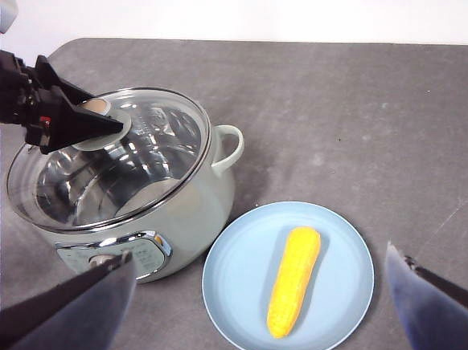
**how much to move the arm left or right and up or down so it lines up with the plate near <242, 274>
Options: right: 2.6 cm / up: 18.6 cm | left: 2.6 cm / up: 18.6 cm | right: 2.6 cm / down: 18.6 cm | left: 2.6 cm / down: 18.6 cm**
left: 2.6 cm / down: 18.6 cm

**depth from camera for the plate near <242, 274>
Options: 63.7 cm | 90.3 cm | 45.0 cm**
45.0 cm

